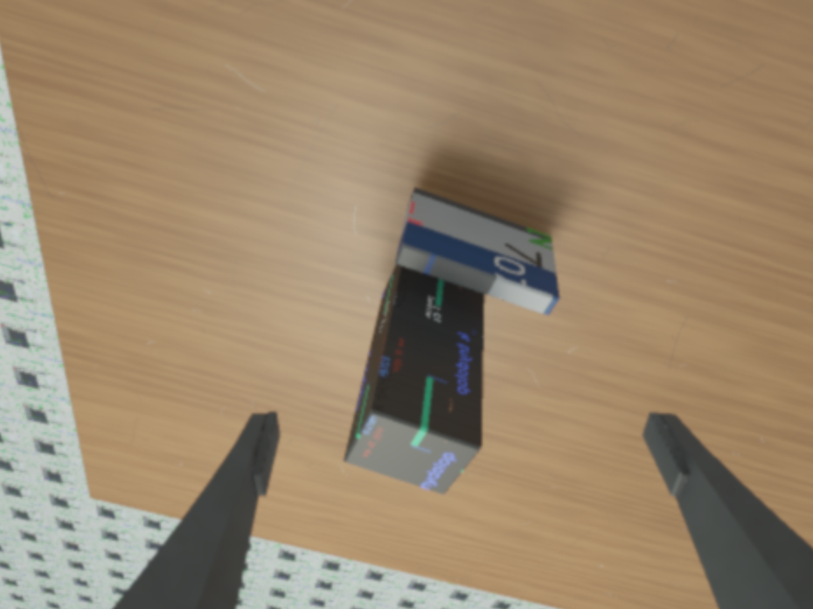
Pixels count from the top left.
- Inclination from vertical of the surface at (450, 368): 0°
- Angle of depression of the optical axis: 51°
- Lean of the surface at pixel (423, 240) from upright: 1°
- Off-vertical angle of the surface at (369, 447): 90°
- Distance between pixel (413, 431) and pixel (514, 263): 0.072 m
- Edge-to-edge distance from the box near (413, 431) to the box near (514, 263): 0.017 m
